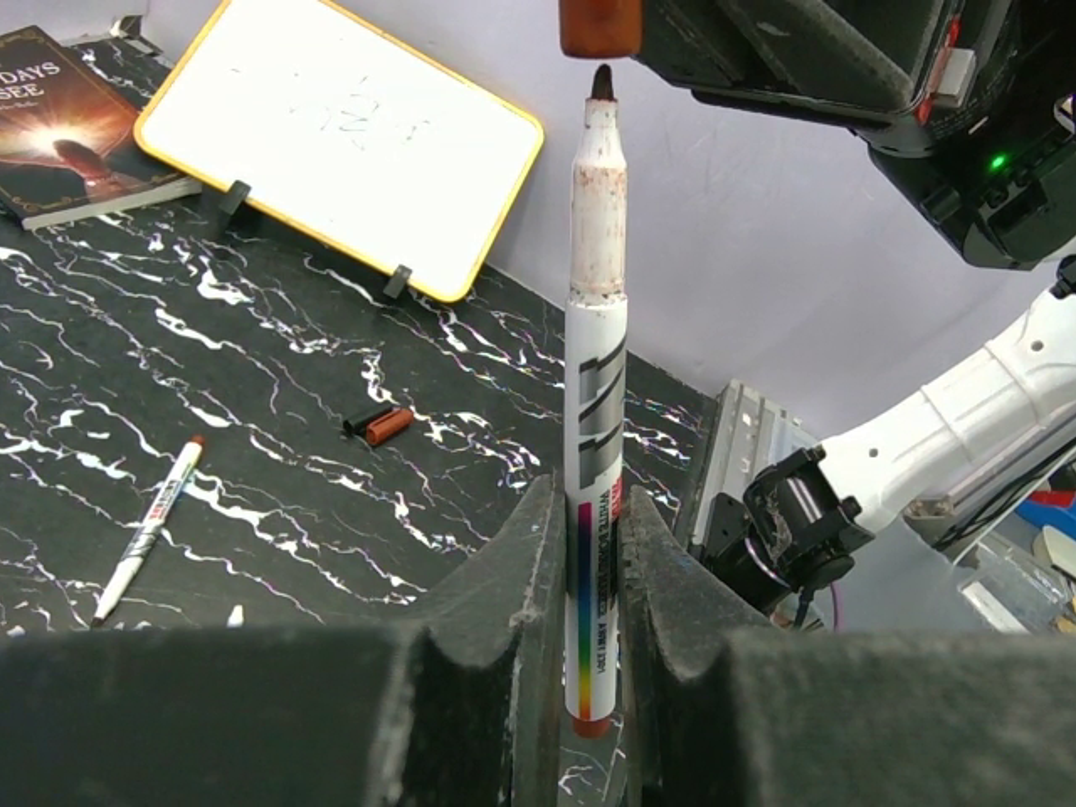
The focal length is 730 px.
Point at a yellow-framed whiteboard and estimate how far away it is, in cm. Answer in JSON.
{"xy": [301, 108], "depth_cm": 63.4}
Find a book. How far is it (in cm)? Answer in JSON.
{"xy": [19, 116], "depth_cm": 56.7}
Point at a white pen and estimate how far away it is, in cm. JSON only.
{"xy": [157, 513], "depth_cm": 41.9}
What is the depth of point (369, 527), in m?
0.485
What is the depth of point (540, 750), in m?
0.075
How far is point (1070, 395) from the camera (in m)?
0.448
